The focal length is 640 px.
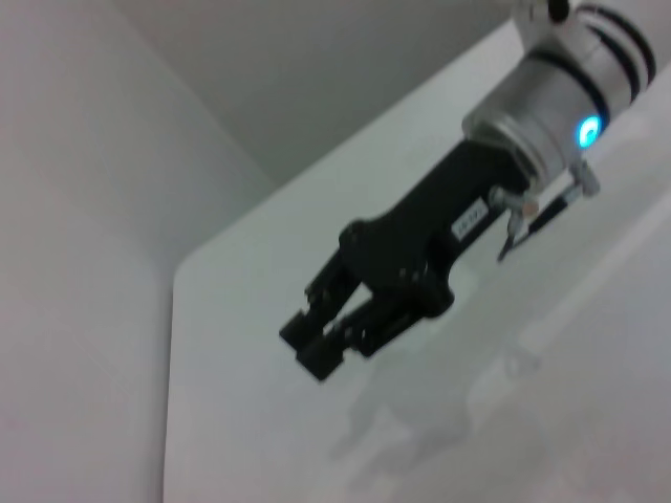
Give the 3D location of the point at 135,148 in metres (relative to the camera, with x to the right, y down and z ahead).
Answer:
(-0.214, -0.118, 0.712)

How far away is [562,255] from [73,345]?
13.62 inches

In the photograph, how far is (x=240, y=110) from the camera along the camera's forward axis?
950mm

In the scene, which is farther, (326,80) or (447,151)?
(326,80)

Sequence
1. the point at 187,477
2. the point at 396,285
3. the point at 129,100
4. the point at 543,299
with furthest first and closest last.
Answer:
the point at 129,100 → the point at 187,477 → the point at 543,299 → the point at 396,285

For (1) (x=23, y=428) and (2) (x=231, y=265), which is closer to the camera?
(1) (x=23, y=428)

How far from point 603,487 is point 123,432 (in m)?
0.331

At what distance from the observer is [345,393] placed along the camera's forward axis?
1.338 feet

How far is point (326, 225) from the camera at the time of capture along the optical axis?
525 millimetres

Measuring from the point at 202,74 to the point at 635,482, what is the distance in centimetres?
78.4

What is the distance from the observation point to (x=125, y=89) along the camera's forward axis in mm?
756

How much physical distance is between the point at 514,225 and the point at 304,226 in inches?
11.36

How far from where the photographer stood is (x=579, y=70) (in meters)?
0.280

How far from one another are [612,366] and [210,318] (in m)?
0.338

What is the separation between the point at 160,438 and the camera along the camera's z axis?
0.503 metres

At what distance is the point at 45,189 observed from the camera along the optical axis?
21.19 inches

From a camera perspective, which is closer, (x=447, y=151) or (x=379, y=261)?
(x=379, y=261)

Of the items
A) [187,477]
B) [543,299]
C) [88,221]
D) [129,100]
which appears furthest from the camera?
[129,100]

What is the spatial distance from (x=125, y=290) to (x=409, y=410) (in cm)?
30.2

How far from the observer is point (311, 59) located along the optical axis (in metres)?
0.902

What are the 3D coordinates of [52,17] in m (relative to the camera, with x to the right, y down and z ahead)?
(-0.291, -0.251, 0.681)

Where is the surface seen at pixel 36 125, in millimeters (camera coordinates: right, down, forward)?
(-258, -114, 570)

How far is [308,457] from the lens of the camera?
39.6cm
